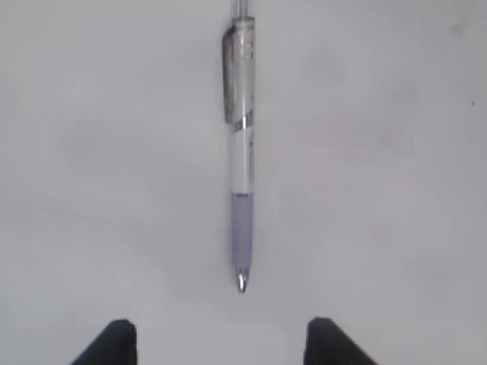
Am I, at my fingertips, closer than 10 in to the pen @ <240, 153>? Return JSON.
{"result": true}
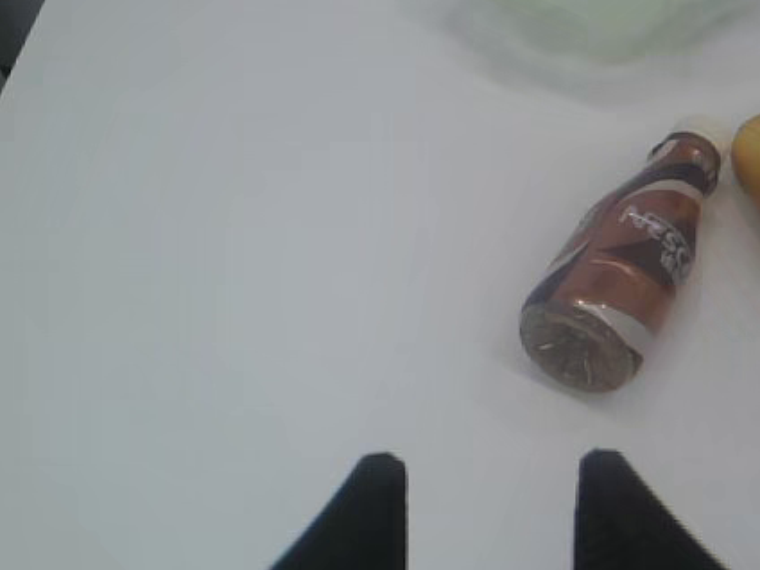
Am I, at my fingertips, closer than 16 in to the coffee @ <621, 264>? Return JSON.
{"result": true}
